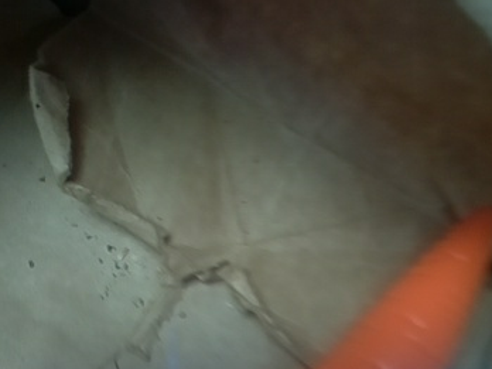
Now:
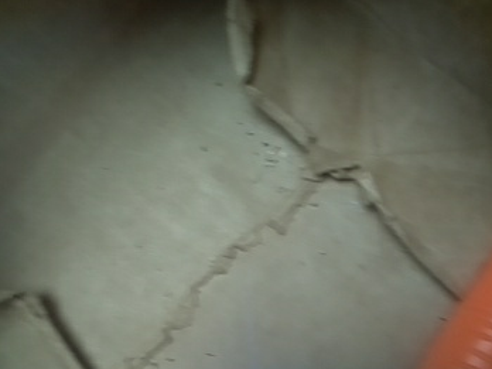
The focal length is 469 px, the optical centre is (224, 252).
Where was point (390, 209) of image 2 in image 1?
[272, 314]
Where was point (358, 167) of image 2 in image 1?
[226, 264]
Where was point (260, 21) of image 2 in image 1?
[79, 102]
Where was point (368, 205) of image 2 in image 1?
[245, 311]
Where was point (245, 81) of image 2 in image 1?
[65, 179]
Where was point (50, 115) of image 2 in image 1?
out of view
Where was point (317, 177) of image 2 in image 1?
[179, 282]
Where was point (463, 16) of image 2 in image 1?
[317, 75]
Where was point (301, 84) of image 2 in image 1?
[144, 171]
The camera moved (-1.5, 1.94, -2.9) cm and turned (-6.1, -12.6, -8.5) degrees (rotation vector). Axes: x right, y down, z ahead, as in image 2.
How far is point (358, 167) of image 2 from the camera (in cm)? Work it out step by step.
Match in image 1: (226, 264)
Lens distortion: small
With the camera's turn undone = (226, 264) rotated by (6.1, 12.6, 8.5) degrees = (333, 222)
Disparity in y = 222 - 167 = 55 px
Pixels from centre = 222 - 252 = -30 px
Depth = (focal length · move down - pixels from centre · move ahead) / disparity = (469 · 1.94 - (-30) · (-2.9)) / 55 = (909.86 - 87) / 55 = 822.86 / 55 = 15.0 cm
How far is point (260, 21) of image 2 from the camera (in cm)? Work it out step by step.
Match in image 1: (79, 102)
Lens distortion: small
With the camera's turn undone = (79, 102) rotated by (6.1, 12.6, 8.5) degrees = (210, 39)
Disparity in x = 210 - 260 = -50 px
Pixels from centre = 210 - 224 = -14 px
Depth = (focal length · move right - pixels from centre · move ahead) / disparity = (469 · (-1.5) - (-14) · (-2.9)) / (-50) = (-703.5 - 40.6) / (-50) = -744.1 / (-50) = 14.9 cm
